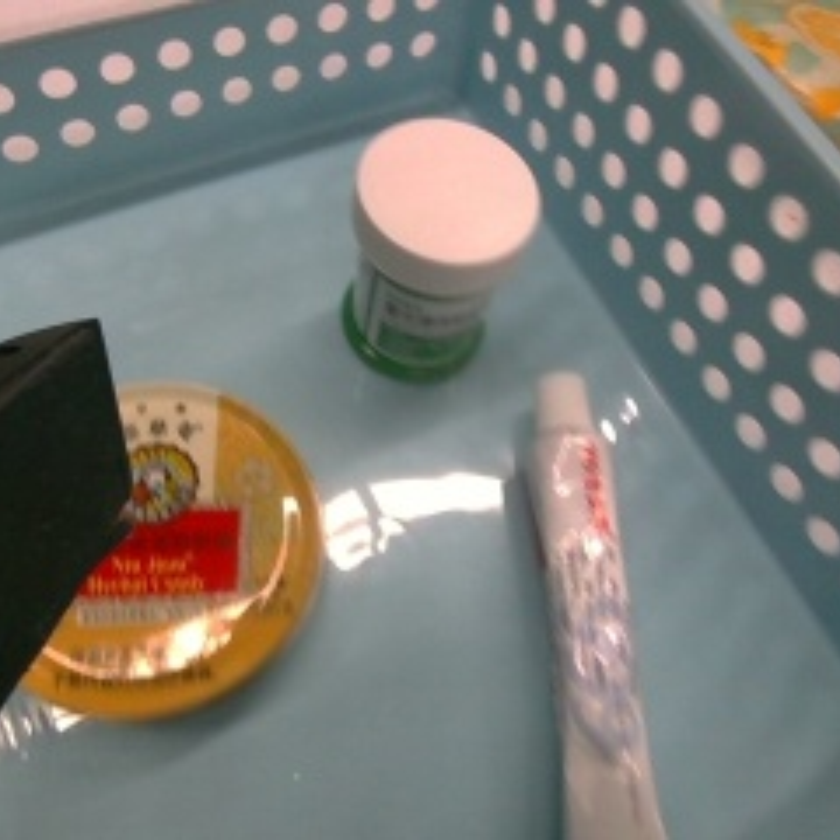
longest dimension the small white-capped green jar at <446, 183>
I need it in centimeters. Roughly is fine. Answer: I'd put the small white-capped green jar at <446, 183> at 7 centimeters.
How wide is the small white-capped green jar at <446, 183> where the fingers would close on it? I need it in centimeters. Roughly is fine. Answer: Just about 4 centimeters.
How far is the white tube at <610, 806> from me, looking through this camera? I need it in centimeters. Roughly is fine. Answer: About 15 centimeters from the camera.
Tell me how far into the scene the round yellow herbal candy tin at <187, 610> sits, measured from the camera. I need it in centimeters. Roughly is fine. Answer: The depth is 15 centimeters.
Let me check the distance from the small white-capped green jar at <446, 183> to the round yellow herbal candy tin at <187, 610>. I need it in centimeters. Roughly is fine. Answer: About 10 centimeters, straight-line.
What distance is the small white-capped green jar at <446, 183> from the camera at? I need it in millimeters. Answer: About 164 millimeters.
